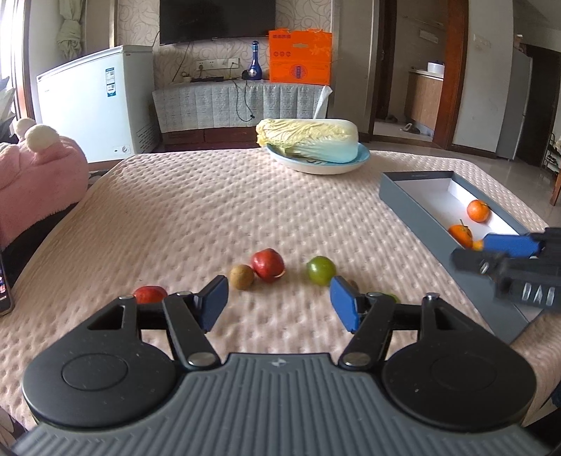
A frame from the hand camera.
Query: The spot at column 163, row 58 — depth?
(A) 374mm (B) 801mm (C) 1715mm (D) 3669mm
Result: (C)
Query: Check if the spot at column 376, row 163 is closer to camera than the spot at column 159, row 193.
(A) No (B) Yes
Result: (A)
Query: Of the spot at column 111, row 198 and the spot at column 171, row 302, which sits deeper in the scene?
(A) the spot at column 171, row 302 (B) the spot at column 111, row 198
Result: (B)
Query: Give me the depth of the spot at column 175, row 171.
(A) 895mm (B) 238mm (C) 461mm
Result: (C)
